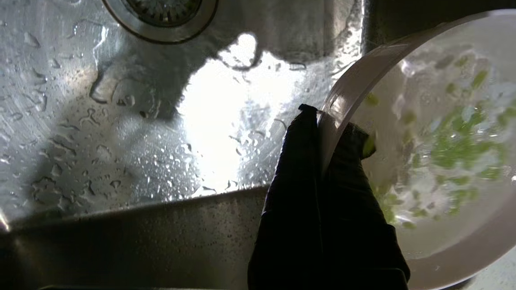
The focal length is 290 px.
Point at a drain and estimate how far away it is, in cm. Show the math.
Pixel: (162, 7)
Edges: (108, 10), (214, 10)
Size in pixels = 214 − 108 = 106 px
Real size ≈ 10.3 cm
Distance = focal length × real size / size in pixels = 290 × 10.3 / 106 = 28.2 cm
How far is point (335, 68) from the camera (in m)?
0.381
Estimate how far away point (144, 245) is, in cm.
38.2
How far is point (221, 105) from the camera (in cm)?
36.2
